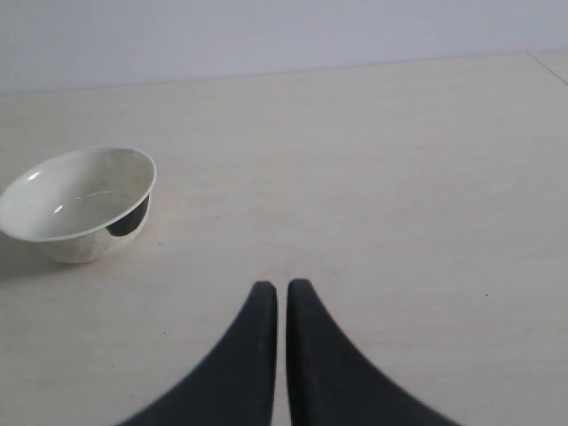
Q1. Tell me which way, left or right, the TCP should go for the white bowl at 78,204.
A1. I'd say left.

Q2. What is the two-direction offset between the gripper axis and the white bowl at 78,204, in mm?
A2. The gripper should go 187 millimeters left and 80 millimeters down.

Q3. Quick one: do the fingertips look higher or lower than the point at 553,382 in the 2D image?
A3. The fingertips are higher in the 2D image.

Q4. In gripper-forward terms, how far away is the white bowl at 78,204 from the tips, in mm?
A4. About 283 millimeters, forward only.

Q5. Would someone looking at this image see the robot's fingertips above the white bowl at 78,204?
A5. No.

